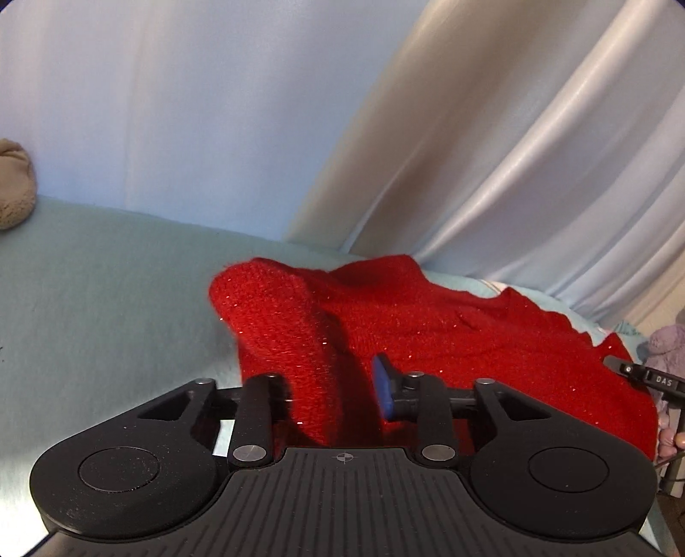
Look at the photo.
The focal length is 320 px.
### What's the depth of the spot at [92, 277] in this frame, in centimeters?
17.5 centimeters

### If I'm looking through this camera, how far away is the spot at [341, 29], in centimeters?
16.6 centimeters

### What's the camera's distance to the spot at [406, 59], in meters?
0.176 meters

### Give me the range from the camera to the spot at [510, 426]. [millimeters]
65 millimeters

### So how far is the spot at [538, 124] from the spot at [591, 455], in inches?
11.5 inches

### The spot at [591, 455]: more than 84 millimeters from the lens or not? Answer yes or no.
no

